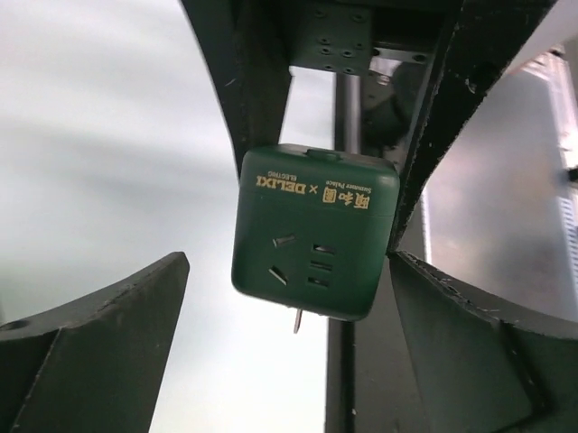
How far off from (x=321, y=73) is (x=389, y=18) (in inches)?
16.69

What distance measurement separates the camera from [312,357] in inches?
16.09

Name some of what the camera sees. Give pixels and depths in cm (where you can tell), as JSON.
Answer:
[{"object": "cube", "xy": [312, 234], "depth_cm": 12.7}, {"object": "metal prong", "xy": [297, 319]}]

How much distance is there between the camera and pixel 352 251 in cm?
12.4

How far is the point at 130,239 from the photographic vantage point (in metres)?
0.36

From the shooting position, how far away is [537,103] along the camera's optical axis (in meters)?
0.77

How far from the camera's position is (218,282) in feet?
1.26

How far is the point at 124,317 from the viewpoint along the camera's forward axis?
93 millimetres

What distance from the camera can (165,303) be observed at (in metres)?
0.12

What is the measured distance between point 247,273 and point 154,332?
39mm

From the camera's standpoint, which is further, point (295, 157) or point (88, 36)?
point (88, 36)

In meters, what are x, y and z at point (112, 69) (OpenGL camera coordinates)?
(-0.204, 0.169, -0.396)

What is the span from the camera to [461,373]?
0.293 feet

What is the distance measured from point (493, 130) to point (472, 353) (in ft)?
2.33

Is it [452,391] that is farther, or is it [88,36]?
[88,36]

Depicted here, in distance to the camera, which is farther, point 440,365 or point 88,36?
point 88,36

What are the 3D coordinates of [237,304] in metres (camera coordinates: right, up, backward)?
(-0.060, -0.094, -0.389)

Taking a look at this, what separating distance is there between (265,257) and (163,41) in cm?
40.9
